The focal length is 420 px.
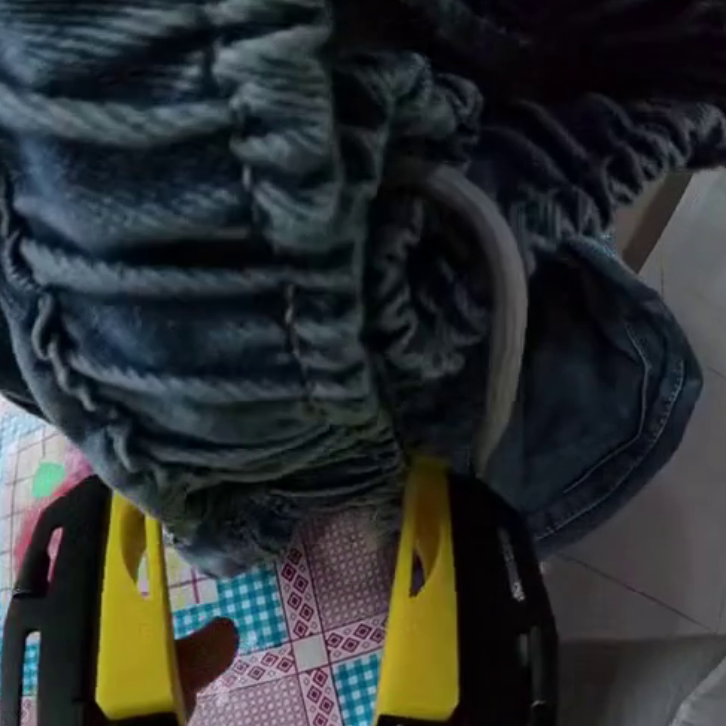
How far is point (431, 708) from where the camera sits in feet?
0.178

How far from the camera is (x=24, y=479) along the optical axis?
0.262 metres

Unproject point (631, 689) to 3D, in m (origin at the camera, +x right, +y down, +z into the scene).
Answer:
(0.179, 0.182, 0.180)

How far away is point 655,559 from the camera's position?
228 millimetres

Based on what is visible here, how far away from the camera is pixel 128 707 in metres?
0.045

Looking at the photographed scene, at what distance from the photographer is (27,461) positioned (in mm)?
272

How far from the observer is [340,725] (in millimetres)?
173

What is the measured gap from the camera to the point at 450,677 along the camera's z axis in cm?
6.0

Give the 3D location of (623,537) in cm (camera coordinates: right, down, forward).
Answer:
(17.8, 10.3, 23.7)

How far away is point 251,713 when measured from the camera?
17.1 centimetres

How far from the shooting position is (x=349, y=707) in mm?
179
